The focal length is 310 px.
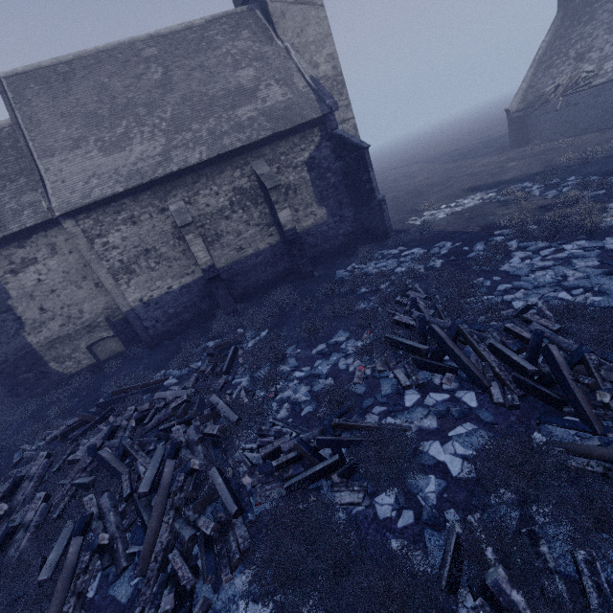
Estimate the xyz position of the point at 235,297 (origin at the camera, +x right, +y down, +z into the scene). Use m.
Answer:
(-3.72, -0.47, 15.98)

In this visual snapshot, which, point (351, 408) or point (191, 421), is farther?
point (191, 421)

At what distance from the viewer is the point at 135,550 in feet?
18.1

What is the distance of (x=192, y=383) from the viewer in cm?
982

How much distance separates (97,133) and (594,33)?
32335 millimetres

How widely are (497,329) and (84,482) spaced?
33.3 feet

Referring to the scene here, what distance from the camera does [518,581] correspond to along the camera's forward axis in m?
3.32

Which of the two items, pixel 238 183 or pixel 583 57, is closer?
pixel 238 183

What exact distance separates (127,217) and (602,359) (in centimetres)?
1610

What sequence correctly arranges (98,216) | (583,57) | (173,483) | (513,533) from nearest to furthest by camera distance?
(513,533)
(173,483)
(98,216)
(583,57)

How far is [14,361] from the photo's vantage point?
1387 cm

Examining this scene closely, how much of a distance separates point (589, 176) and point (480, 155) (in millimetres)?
19018

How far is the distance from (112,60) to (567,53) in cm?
3040

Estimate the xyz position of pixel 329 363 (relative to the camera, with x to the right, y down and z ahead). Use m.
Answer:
(0.62, 1.58, 8.49)

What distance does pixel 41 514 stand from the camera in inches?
265

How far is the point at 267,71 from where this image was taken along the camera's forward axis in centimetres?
1530

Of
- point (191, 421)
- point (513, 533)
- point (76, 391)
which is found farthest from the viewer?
point (76, 391)

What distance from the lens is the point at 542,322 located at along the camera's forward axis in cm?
646

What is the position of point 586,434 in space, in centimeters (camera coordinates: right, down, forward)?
(412, 188, 451)

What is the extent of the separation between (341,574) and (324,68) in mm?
20998

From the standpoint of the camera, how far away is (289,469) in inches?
221

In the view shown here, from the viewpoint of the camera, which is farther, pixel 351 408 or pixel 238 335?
pixel 238 335

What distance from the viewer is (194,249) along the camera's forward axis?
13.8 m
